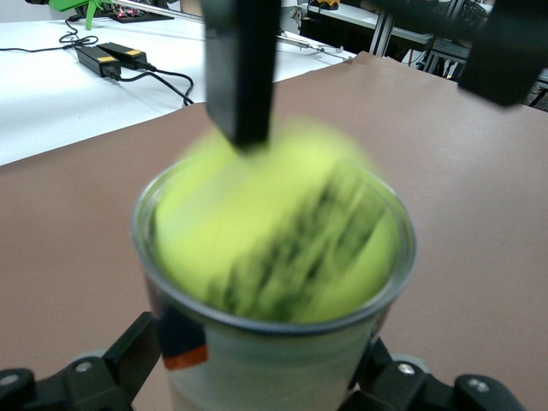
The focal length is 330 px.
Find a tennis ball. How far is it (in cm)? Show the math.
Location: (276, 231)
Edge pixels: (154, 222), (396, 222)
Apparent size = 396 - 154 = 242 px
Real size ~ 7.9 cm
Depth = focal length * real size / apparent size = 330 * 7.9 / 242 = 10.8 cm
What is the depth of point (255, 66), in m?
0.095
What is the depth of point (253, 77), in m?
0.097
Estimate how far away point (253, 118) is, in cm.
10.4
